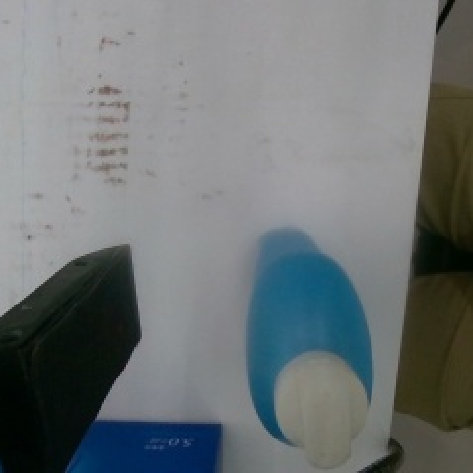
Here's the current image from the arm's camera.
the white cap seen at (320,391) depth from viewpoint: 14.1 cm
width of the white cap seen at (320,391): 3.1 cm
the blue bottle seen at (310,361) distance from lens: 14.9 cm
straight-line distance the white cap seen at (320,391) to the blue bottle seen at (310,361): 1.1 cm
